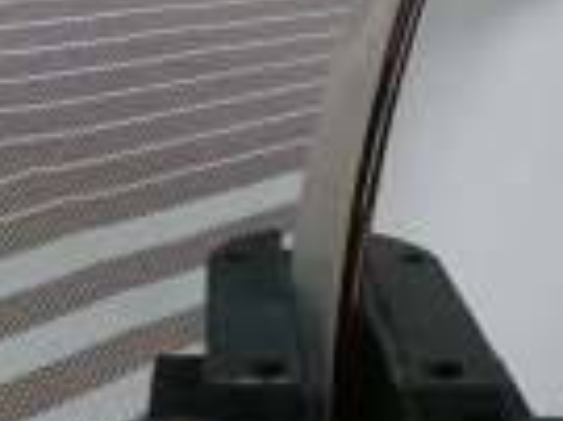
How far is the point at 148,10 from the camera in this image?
35.6 cm

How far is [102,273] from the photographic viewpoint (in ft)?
0.847

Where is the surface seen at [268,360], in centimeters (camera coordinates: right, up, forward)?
(-0.1, -1.4, 8.1)

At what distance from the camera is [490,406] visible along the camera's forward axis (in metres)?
0.077

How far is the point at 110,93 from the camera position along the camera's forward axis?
313 millimetres

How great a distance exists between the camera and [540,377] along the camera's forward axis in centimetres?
17.2

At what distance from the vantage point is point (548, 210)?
17.1 cm

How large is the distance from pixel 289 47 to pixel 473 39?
24.3 cm

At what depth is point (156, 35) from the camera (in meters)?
0.347

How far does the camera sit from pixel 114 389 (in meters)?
0.234

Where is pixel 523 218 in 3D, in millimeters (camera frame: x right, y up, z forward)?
(44, -2, 167)

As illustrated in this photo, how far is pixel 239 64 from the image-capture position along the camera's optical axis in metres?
0.359

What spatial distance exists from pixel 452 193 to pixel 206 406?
0.269ft

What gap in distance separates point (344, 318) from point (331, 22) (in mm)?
337

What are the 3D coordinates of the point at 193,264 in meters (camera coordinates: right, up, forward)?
(-0.027, -0.017, 0.276)

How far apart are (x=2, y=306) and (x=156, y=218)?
6.3cm
